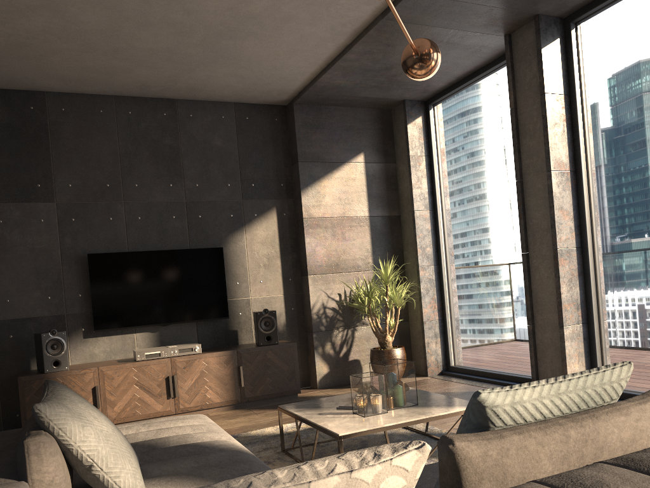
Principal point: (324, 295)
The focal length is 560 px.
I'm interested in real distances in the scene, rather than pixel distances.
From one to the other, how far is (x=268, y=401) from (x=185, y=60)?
313 cm

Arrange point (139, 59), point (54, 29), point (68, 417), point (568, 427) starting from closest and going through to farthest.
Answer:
point (568, 427) < point (68, 417) < point (54, 29) < point (139, 59)

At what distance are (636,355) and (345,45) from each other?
3341 millimetres

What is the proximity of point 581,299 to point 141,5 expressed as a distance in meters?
3.86

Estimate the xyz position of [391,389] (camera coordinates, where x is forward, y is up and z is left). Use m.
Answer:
(3.23, -0.54, -0.38)

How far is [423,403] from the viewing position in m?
3.33

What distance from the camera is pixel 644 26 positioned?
3.85 meters

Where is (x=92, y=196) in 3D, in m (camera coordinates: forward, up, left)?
(5.24, 0.92, 2.18)

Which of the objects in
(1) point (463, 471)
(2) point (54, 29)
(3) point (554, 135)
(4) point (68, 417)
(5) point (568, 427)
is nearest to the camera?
(1) point (463, 471)

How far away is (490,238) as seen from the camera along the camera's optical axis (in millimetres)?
5433

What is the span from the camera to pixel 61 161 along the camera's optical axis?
16.9 feet

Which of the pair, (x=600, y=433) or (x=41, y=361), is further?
(x=41, y=361)

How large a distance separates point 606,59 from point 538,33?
0.54 meters

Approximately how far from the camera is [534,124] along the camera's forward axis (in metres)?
4.46

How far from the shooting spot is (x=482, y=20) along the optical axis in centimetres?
432

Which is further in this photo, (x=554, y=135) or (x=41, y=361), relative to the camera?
(x=41, y=361)

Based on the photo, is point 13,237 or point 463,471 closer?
point 463,471

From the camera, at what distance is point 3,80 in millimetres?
4794

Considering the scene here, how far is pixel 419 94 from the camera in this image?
594 centimetres

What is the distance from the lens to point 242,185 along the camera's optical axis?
19.1 feet

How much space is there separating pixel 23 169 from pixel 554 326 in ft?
15.6

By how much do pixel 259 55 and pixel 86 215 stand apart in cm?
215

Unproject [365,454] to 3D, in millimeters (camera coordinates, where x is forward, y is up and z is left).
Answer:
(1093, -309, -79)
